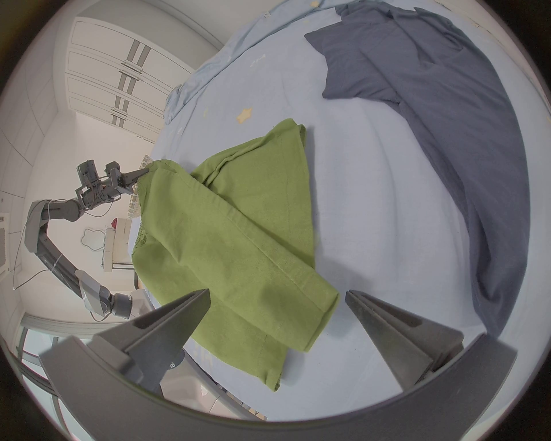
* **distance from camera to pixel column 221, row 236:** 16.0 cm.
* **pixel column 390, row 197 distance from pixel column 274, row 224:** 9.5 cm.
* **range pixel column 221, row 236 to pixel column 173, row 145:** 53.2 cm.
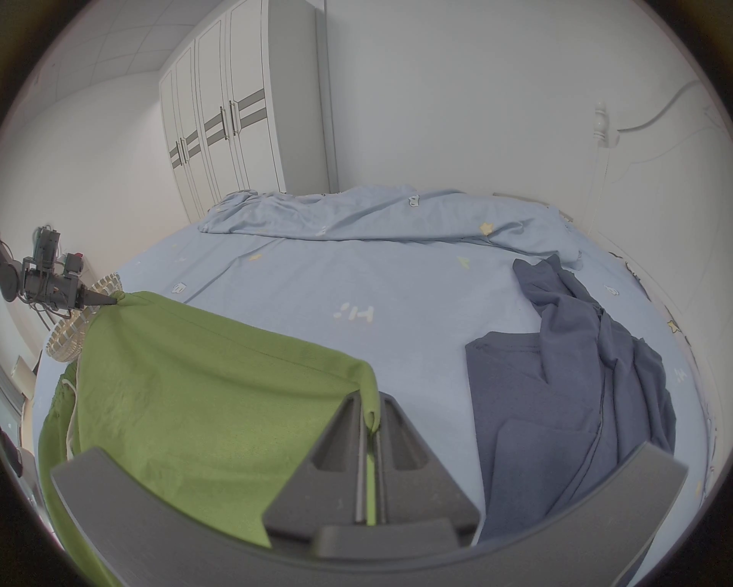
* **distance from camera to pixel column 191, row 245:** 56.0 cm.
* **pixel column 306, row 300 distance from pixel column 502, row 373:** 25.7 cm.
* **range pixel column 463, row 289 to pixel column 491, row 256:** 14.8 cm.
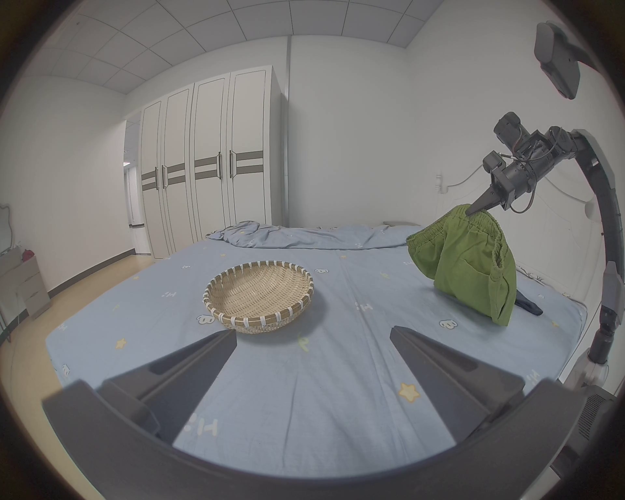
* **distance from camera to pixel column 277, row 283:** 50.9 cm.
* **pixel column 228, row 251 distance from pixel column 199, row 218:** 87.4 cm.
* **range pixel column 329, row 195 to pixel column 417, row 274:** 143.3 cm.
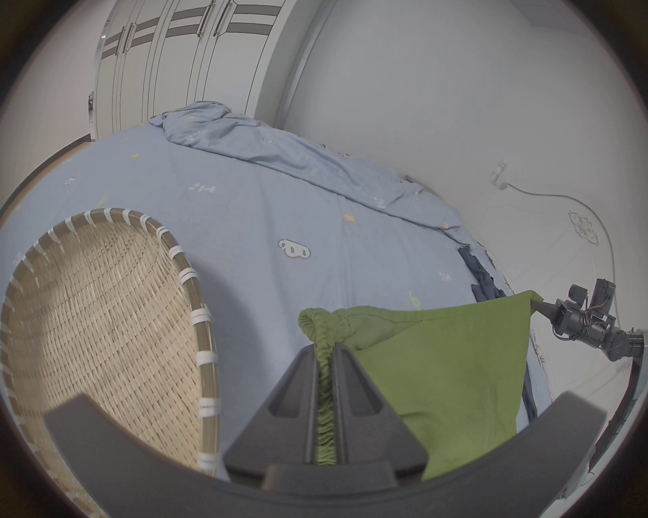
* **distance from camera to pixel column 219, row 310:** 16.3 cm.
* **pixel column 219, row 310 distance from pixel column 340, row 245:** 22.2 cm.
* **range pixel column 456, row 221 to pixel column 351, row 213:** 58.5 cm.
